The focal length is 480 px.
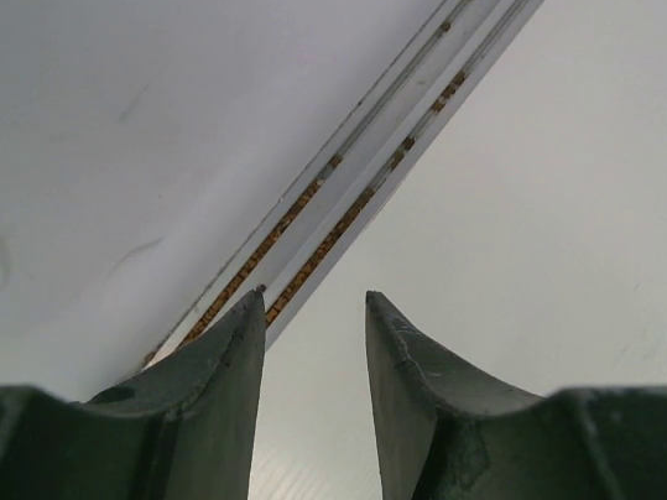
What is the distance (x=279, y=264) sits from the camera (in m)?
0.389

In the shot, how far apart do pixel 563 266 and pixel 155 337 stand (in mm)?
307

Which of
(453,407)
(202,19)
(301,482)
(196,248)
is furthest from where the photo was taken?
(301,482)

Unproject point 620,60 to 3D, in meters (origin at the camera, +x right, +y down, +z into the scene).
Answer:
(0.221, -0.147, 0.372)

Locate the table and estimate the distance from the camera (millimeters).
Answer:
[540,193], 356 millimeters

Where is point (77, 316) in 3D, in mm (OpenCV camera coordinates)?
(-117, 30, 216)

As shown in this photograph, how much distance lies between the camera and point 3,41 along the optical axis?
0.094 m

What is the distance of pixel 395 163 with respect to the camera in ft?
1.232

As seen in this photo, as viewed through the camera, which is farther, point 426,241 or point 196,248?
point 426,241

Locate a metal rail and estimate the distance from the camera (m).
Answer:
(404, 145), 0.380 m

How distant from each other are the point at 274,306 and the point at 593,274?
0.233 metres

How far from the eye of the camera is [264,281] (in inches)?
15.27

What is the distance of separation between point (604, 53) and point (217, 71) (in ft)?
1.087

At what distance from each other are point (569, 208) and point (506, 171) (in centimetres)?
5.3

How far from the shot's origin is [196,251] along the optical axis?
30.6 centimetres

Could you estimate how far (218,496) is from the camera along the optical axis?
8.1cm

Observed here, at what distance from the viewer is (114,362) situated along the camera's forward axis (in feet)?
1.037

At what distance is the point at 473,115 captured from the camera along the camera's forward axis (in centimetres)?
36.2

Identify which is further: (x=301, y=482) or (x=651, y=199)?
(x=651, y=199)
